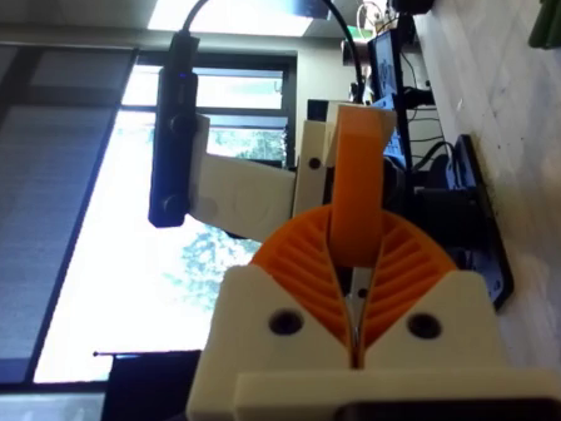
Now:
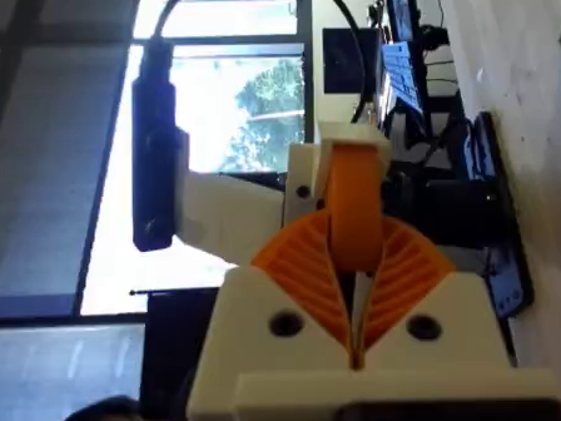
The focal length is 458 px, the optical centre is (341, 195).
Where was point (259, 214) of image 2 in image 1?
[271, 191]
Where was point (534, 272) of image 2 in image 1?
[513, 264]
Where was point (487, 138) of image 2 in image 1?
[468, 155]
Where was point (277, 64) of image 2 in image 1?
[260, 136]
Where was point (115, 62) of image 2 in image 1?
[101, 124]
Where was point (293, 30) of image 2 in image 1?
[278, 106]
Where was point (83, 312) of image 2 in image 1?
[36, 379]
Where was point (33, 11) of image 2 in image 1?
[25, 75]
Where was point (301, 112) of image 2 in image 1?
hidden
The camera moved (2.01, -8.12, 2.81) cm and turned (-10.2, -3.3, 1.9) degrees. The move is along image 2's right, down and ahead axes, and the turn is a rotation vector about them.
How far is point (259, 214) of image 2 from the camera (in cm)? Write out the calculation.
In image 1: (271, 191)
Lens distortion: small
Corrected for the turn = (271, 191) rotated by (10.2, 3.3, -1.9) degrees = (295, 111)
Shift in y = 111 - 214 = -103 px
Pixels from centre = 111 - 195 = -84 px
Depth = (focal length * move down - pixels from centre * move ahead) / shift = (458 * (-8.12) - (-84) * 2.81) / (-103) = (-3718.96 - (-236.04)) / (-103) = -3482.92 / (-103) = 33.8 cm
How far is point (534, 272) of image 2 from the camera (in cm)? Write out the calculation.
In image 1: (513, 264)
Lens distortion: small
Corrected for the turn = (513, 264) rotated by (10.2, 3.3, -1.9) degrees = (543, 176)
Shift in y = 176 - 272 = -96 px
Pixels from centre = 176 - 195 = -19 px
Depth = (focal length * move down - pixels from centre * move ahead) / shift = (458 * (-8.12) - (-19) * 2.81) / (-96) = (-3718.96 - (-53.39)) / (-96) = -3665.57 / (-96) = 38.2 cm
